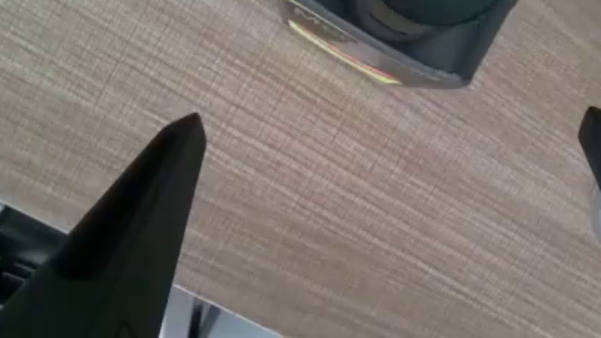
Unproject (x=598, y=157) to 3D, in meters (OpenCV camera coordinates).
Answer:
(0.070, -0.003, 0.107)

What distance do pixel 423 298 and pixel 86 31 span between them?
20.9 centimetres

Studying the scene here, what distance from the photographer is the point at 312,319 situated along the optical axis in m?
0.25

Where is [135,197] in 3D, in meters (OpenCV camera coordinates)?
(-0.030, 0.005, 0.092)

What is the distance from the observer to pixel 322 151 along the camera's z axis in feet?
0.78

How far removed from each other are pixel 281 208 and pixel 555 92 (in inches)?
6.00

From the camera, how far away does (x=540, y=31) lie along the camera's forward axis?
0.759 feet

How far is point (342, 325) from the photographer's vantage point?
10.06 inches

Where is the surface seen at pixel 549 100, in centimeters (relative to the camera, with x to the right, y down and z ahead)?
(12.9, -3.6, 23.8)

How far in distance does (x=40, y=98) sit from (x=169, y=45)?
6.2 cm

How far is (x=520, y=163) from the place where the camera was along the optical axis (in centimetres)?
24.3

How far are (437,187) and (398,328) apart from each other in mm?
79

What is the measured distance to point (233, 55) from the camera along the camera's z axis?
0.23 meters

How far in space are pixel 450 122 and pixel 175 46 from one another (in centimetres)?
13.6

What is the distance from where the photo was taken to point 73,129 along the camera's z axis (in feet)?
0.76

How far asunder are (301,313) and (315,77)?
12.0 cm

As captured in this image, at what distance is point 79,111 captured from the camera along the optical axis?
0.23m

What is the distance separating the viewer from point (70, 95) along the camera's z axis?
0.23 m
